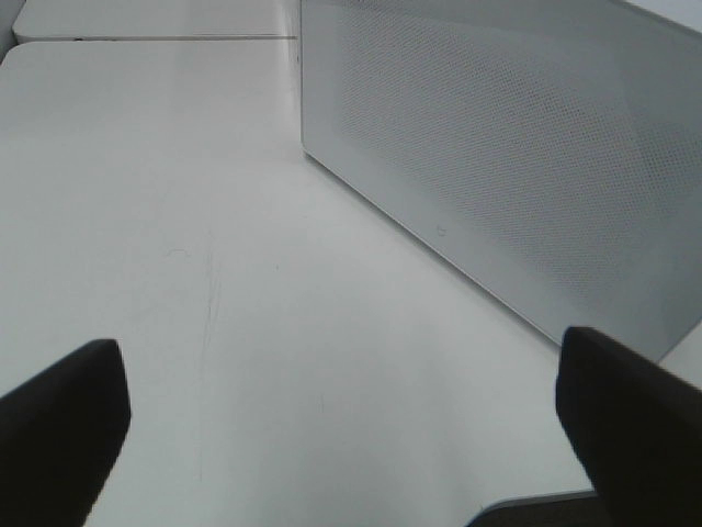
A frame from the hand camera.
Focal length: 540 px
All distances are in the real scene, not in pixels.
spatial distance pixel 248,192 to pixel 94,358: 40.6 centimeters
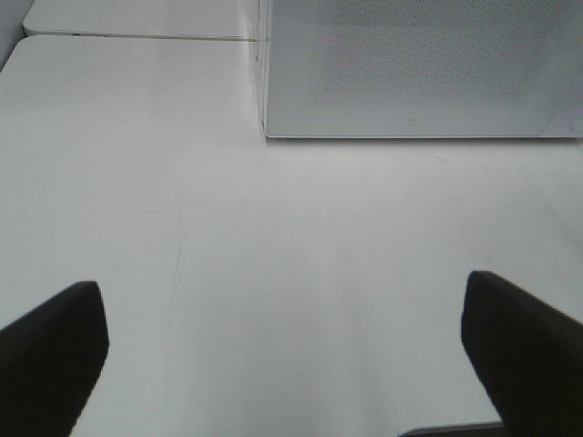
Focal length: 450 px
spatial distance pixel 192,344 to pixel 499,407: 31.0 centimeters
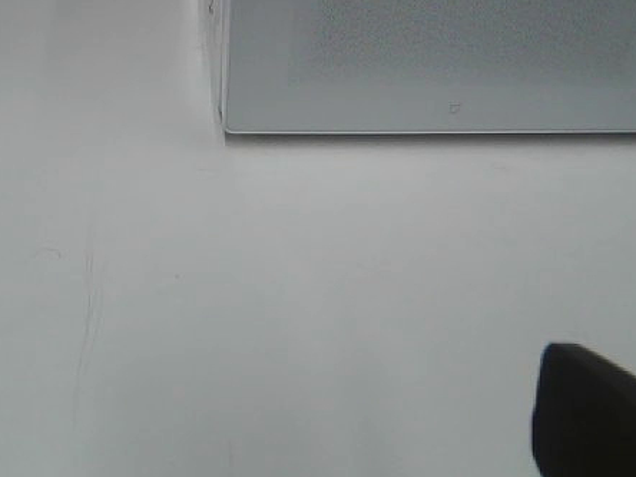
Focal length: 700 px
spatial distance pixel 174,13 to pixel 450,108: 28.0 centimeters
